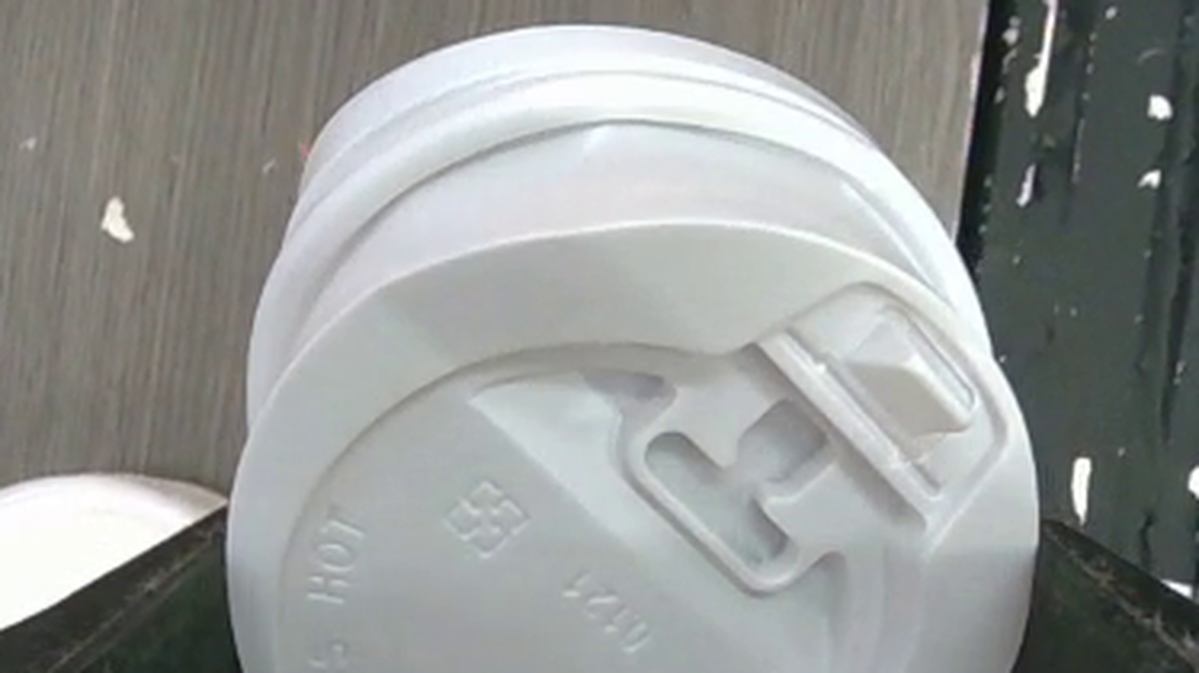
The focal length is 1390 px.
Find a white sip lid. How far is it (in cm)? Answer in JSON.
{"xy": [636, 523], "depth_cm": 12.2}
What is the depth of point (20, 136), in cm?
31.8
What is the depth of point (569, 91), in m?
0.116
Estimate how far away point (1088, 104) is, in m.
0.318
